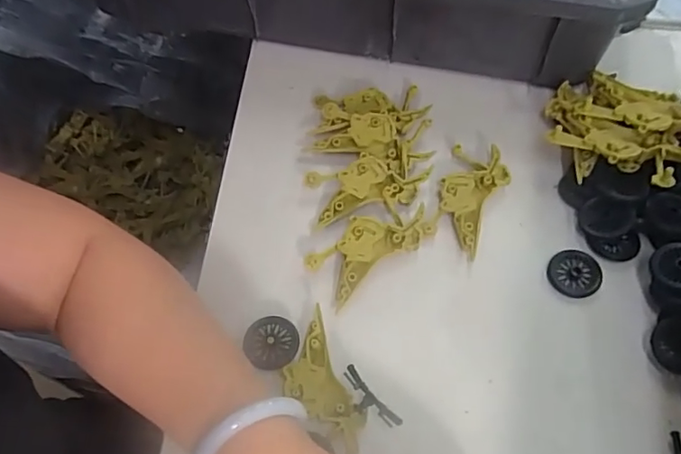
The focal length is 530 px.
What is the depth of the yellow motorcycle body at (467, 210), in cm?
42.6
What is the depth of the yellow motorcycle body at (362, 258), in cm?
40.6
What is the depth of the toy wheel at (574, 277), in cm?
40.2
